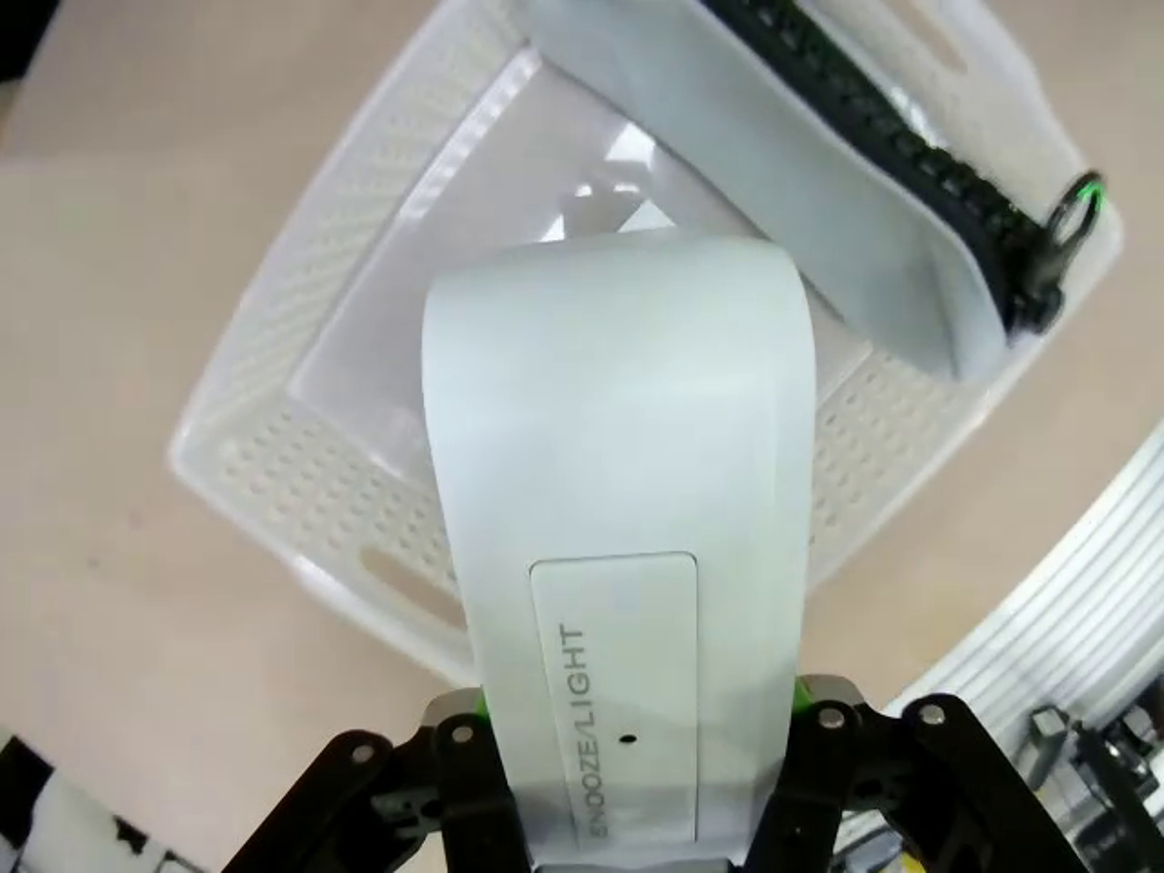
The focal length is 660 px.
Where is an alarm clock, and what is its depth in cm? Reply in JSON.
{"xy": [619, 457], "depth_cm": 7.6}
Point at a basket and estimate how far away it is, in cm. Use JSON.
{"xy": [310, 348], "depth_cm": 27.0}
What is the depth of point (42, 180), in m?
0.234
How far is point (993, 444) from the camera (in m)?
0.286
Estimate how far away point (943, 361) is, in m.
0.199
